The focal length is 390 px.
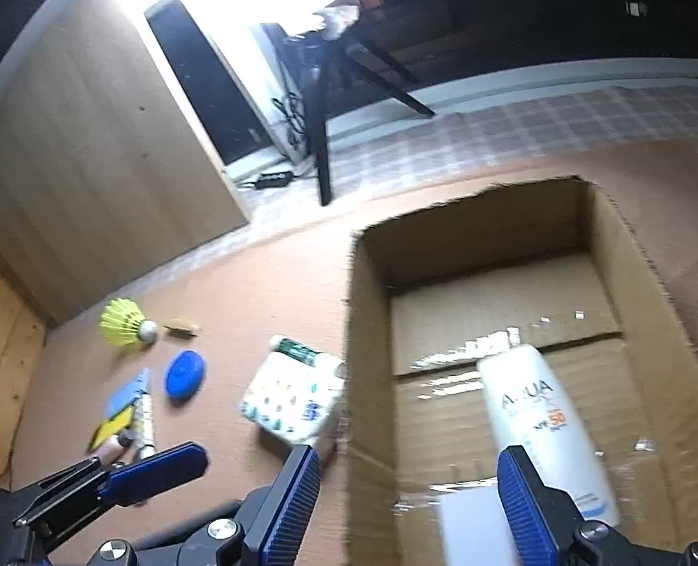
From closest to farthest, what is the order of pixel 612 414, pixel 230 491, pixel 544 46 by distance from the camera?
pixel 612 414
pixel 230 491
pixel 544 46

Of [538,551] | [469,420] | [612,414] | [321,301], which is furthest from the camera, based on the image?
[321,301]

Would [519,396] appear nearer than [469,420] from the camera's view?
Yes

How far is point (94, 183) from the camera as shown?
0.47m

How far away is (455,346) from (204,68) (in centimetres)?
49.9

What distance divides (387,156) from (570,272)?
0.28 m

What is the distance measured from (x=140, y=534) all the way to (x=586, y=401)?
15.23 inches

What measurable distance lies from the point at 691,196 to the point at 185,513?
1.701 feet

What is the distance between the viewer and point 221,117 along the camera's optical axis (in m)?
0.54

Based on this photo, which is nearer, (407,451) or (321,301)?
(407,451)

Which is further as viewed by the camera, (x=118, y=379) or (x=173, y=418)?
(x=118, y=379)

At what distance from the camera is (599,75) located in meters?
0.41

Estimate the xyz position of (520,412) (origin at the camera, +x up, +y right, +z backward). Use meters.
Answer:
(-0.065, 0.087, -0.178)

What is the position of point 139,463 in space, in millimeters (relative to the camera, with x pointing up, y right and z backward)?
(-81, -105, -157)

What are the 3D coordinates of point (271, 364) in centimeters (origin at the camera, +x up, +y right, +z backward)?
(-5.9, -5.8, -28.5)

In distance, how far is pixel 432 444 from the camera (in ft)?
0.71

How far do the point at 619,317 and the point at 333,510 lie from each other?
8.84 inches

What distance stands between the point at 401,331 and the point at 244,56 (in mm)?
403

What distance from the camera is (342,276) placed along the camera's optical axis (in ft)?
1.15

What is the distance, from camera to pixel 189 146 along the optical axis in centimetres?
43.4

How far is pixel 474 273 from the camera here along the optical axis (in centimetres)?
28.0

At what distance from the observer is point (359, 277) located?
25.9 cm

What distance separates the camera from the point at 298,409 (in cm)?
24.7
